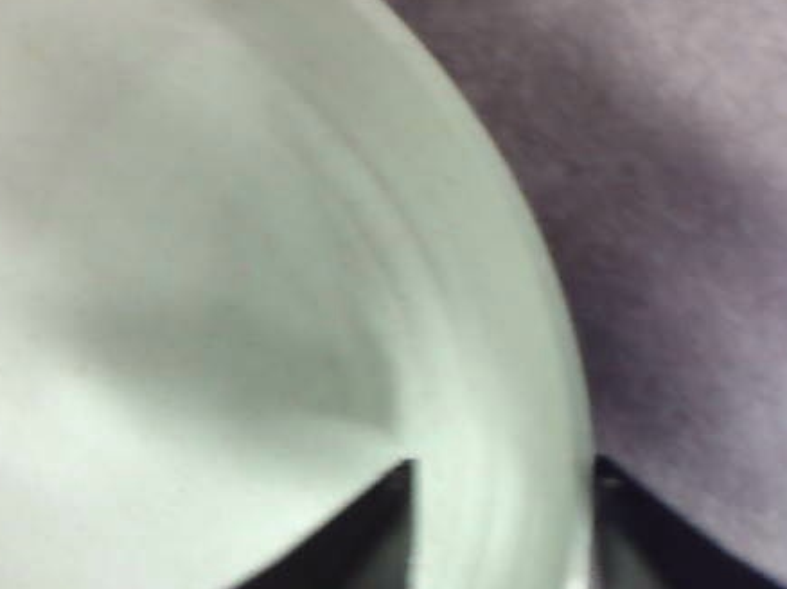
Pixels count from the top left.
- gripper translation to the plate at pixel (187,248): left: 5.7 cm, up: 3.2 cm, forward: 2.8 cm
